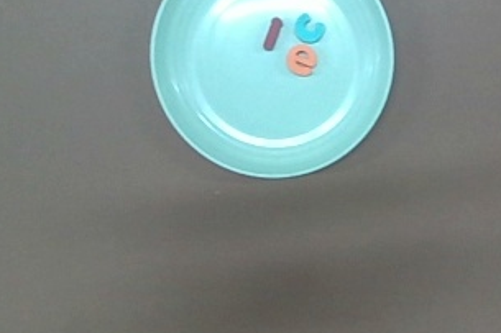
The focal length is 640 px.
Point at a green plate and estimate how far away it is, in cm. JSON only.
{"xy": [275, 99], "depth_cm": 54.1}
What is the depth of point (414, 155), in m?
0.563
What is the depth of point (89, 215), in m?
0.556
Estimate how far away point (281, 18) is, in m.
0.531
